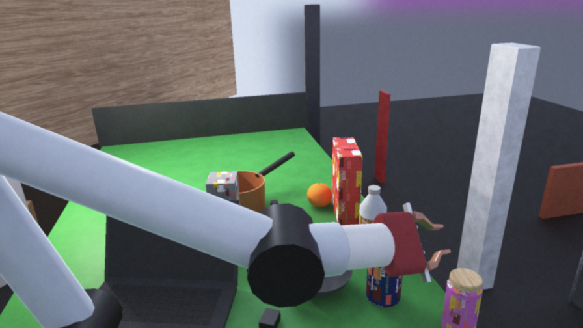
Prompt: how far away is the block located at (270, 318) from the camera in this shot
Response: I'd estimate 84.1 centimeters.

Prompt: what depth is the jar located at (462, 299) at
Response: It's 76.9 centimeters away.

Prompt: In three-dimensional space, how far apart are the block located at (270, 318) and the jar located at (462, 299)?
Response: My estimate is 37.6 centimeters.

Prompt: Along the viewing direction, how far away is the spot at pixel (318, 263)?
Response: Looks like 44.3 centimeters.

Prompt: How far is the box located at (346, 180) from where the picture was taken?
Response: Roughly 115.5 centimeters from the viewpoint.

